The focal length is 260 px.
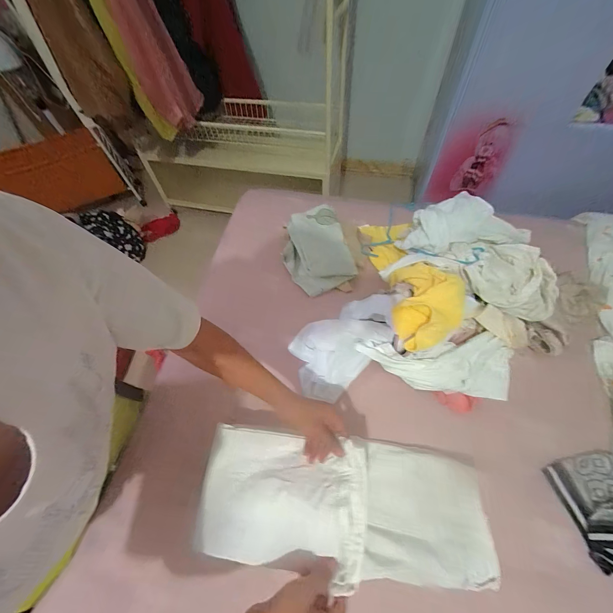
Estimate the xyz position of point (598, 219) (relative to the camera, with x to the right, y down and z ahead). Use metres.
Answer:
(0.872, -0.259, 0.783)

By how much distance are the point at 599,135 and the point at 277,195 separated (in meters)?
1.421

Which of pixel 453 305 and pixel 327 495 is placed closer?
pixel 327 495

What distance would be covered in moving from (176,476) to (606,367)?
1.011 m

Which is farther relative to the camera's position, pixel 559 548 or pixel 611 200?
pixel 611 200

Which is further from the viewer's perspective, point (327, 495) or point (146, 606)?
point (146, 606)

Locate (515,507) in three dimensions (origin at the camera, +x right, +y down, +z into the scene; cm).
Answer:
(42.5, 40.7, 53.1)

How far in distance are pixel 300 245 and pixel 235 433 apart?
0.552m

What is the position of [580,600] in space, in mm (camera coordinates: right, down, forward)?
(471, 506, 450)

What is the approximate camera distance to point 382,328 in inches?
24.52

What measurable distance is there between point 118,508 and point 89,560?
7.7cm

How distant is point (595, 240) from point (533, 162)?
32.60 inches

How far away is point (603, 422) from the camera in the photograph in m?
0.548

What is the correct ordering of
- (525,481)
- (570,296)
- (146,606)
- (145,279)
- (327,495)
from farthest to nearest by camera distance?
(570,296)
(525,481)
(146,606)
(327,495)
(145,279)

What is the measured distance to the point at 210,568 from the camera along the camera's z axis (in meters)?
0.490

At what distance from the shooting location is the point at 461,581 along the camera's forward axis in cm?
42.8

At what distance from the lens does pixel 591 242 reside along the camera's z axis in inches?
29.38

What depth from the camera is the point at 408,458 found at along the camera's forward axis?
53.1 centimetres

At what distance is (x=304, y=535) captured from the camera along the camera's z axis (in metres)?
0.398

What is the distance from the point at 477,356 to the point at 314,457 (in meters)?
0.419

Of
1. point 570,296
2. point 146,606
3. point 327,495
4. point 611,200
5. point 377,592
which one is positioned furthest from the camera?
point 611,200

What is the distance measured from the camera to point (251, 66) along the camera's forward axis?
1.502m

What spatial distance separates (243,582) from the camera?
47.2 centimetres
